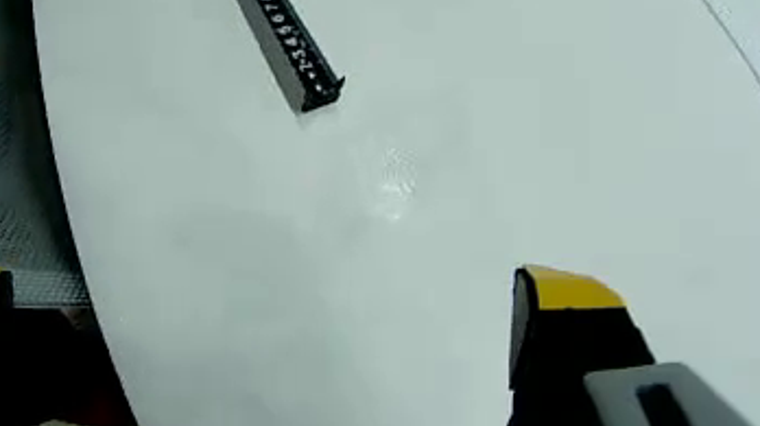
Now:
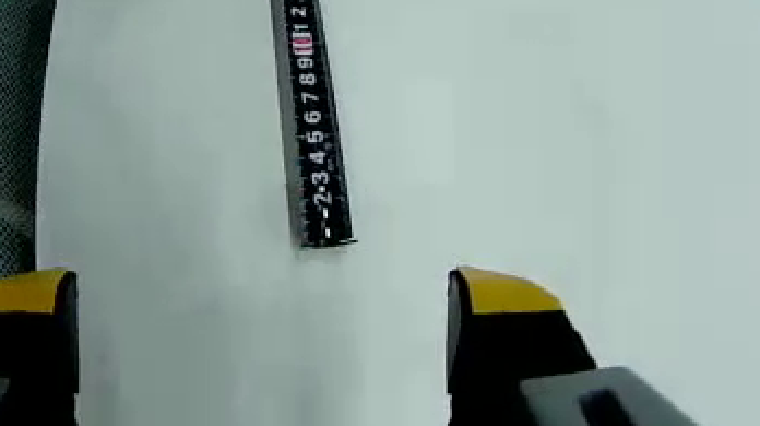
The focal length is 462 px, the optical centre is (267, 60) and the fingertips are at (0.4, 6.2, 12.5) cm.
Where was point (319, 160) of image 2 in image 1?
[294, 43]
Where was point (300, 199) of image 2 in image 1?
[290, 72]
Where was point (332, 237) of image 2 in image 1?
[323, 90]
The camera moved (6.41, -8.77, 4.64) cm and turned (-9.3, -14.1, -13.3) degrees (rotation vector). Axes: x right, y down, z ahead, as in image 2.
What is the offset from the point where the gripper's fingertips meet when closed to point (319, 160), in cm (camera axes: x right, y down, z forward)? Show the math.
Same point in image 1: (294, 43)
Lens distortion: small
With the camera's turn undone = (294, 43) rotated by (9.3, 14.1, 13.3) degrees = (426, -15)
Shift in y = -15 - 160 = -175 px
Pixels from centre = -15 - 60 = -75 px
Depth = (focal length · move down - pixels from centre · move ahead) / shift = (462 · (-8.77) - (-75) · 4.64) / (-175) = (-4051.74 - (-348)) / (-175) = -3703.74 / (-175) = 21.2 cm
Right of the camera ≈ 2.5 cm
Down from the camera ≈ 4.7 cm
From the fingertips = (right, down, depth) - fingertips = (2.5, 4.7, 21.2) - (0.4, 6.2, 12.5) = (2.1, -1.5, 8.7) cm
Between the fingers? no
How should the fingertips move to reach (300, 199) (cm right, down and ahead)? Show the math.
Same point in image 1: (290, 72)
Lens distortion: small
With the camera's turn undone = (290, 72) rotated by (9.3, 14.1, 13.3) degrees = (413, 15)
Shift in y = 15 - 199 = -184 px
Pixels from centre = 15 - 60 = -45 px
Depth = (focal length · move down - pixels from centre · move ahead) / shift = (462 · (-8.77) - (-45) · 4.64) / (-184) = (-4051.74 - (-208.8)) / (-184) = -3842.94 / (-184) = 20.9 cm
Right of the camera ≈ 1.5 cm
Down from the camera ≈ 6.5 cm
From the fingertips = (right, down, depth) - fingertips = (1.5, 6.5, 20.9) - (0.4, 6.2, 12.5) = (1.1, 0.3, 8.4) cm
Between the fingers? no
